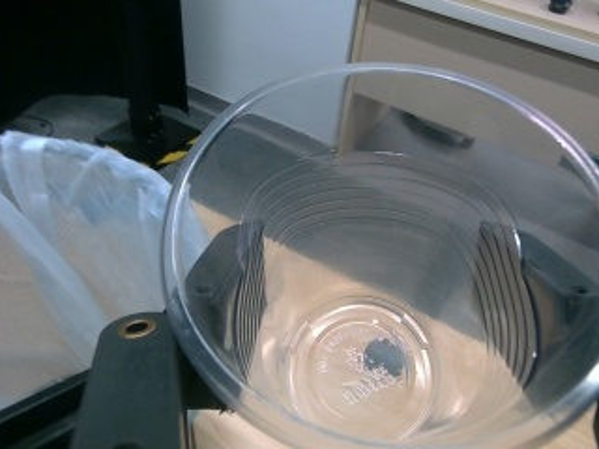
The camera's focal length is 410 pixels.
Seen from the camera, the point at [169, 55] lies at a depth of sixty-one inches.
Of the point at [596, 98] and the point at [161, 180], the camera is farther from the point at [596, 98].
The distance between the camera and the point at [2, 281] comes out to twelve inches.
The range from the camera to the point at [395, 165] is six inches.
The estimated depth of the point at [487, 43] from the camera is forty-eight inches.
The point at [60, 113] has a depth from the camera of seventy-three inches.
